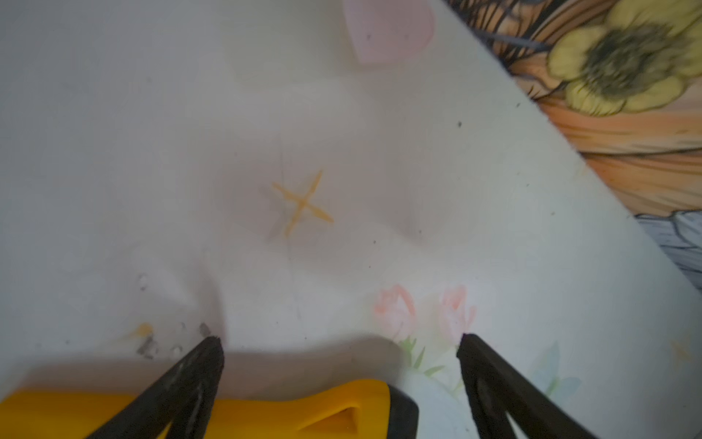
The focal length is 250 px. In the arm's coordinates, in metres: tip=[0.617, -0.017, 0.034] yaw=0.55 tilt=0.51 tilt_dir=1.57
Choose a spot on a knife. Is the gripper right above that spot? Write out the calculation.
Knife: pixel (304, 411)
Where the gripper would land: (331, 327)
Offset right in the image ~ -0.014 m
Offset up in the image ~ -0.023 m
Image right, in the arm's axes = (cos(yaw), sin(yaw)) = (cos(0.55), sin(0.55)) = (0.853, 0.523)
Image up, in the arm's axes = (-sin(yaw), cos(yaw)) = (-0.523, 0.853)
Move = offset right * image right + offset up * image up = -0.014 * (0.853, 0.523) + (-0.023) * (-0.523, 0.853) = (0.000, -0.027) m
Target = tip + move = (0.617, -0.017) + (0.000, -0.027) = (0.617, -0.044) m
Length of the move = sqrt(0.000**2 + (-0.027)**2) = 0.027 m
Lined up (within 0.02 m)? 0.027 >= 0.02, so no
